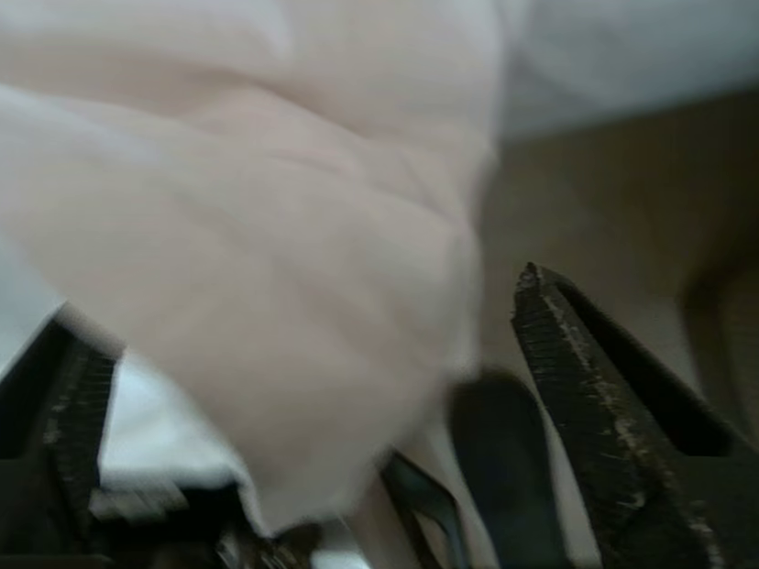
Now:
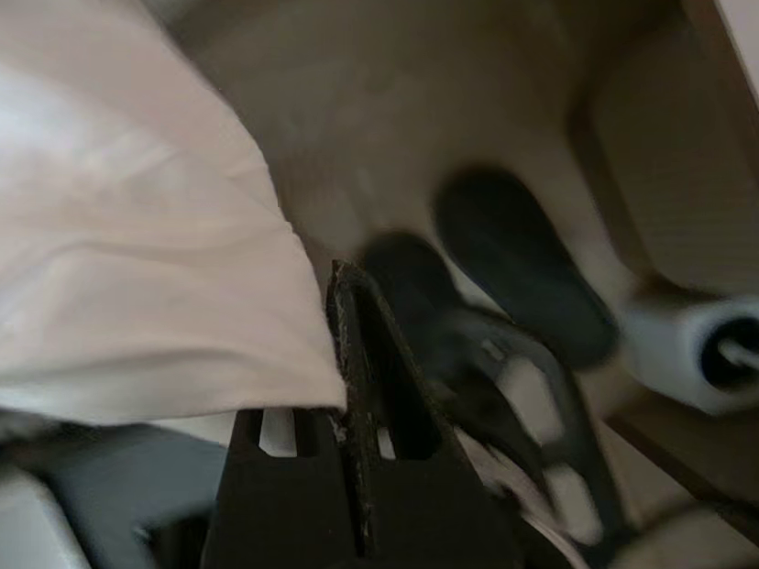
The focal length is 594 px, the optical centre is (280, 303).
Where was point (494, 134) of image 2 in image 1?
[613, 297]
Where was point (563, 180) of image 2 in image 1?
[673, 355]
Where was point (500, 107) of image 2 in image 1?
[623, 274]
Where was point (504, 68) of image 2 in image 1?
[635, 238]
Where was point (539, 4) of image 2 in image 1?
[679, 187]
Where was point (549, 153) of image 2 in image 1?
[664, 326]
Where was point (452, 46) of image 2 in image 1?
[588, 208]
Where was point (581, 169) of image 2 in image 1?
[693, 348]
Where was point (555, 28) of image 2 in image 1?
[690, 212]
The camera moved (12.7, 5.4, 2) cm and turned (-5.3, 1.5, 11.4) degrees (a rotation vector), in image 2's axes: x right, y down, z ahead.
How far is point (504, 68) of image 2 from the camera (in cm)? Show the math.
Match in image 1: (635, 238)
Lens distortion: small
With the camera's turn undone = (635, 238) rotated by (5.3, -1.5, -11.4) degrees = (596, 115)
Parallax in x = 596 - 504 = 92 px
Pixels from centre = 596 - 280 = 316 px
Depth = (focal length · move right - pixels from centre · move ahead) / parallax = (594 · 12.7 - 316 · 2) / 92 = (7543.8 - 632) / 92 = 6911.8 / 92 = 75.1 cm
